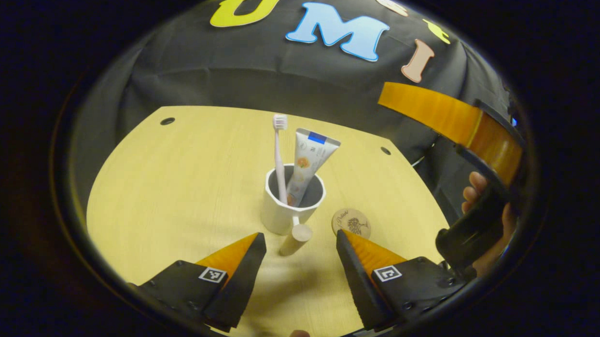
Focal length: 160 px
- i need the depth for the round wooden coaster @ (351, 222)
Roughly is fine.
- About 31 cm.
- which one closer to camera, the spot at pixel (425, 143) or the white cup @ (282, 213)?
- The white cup @ (282, 213) is closest.
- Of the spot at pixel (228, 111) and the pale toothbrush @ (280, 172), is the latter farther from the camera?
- No
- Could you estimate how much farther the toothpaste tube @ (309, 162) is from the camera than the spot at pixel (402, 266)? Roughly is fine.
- 13 cm more distance.
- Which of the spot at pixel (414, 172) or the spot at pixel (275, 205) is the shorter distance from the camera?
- The spot at pixel (275, 205) is closer to the camera.
